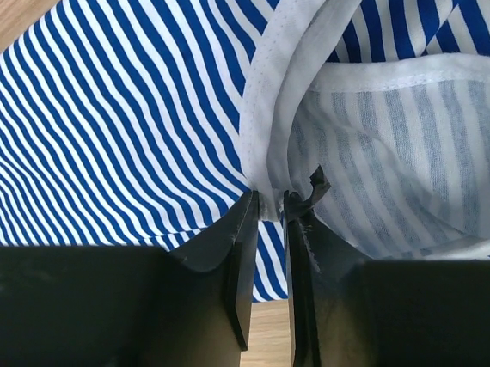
Ignoring sideways offset, the striped cloth at (123,83) is ahead of the fingertips along the gripper's pointing direction by 56mm.
Centering the tool tip on the striped cloth at (123,83) calls for a sideways translation of 75mm left.
